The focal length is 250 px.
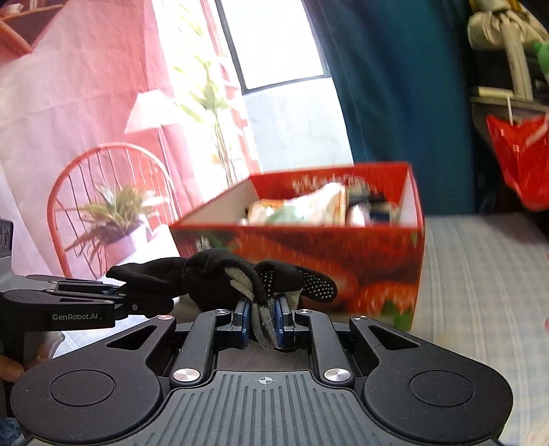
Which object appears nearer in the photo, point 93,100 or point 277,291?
point 277,291

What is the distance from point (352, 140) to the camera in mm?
486

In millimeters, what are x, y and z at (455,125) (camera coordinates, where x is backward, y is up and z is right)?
(-341, 214, 361)

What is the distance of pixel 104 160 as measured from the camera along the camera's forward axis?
55.4 cm

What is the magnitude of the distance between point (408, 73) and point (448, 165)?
19.6 cm

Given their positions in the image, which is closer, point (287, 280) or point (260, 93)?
point (287, 280)

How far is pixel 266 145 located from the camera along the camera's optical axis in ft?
6.736

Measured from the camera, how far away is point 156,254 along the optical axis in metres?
0.594

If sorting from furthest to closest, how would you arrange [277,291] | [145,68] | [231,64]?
[231,64] → [145,68] → [277,291]

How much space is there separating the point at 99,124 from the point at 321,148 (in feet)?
5.801

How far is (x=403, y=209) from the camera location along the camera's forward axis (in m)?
0.317

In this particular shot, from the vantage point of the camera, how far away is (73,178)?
0.487 meters

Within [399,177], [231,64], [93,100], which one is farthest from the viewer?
[231,64]

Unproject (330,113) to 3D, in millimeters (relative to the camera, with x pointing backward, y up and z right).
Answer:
(-1821, 1015, 550)

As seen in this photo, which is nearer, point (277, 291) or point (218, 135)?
point (277, 291)

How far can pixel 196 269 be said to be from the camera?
0.163 metres

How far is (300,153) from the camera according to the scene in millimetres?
2028

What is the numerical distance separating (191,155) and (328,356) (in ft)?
2.836

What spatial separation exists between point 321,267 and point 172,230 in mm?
205

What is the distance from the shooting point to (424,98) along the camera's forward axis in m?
0.355

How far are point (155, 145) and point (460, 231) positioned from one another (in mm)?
807

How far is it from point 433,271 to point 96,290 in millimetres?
415

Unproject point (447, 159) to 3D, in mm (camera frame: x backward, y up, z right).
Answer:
(-390, 160, 366)
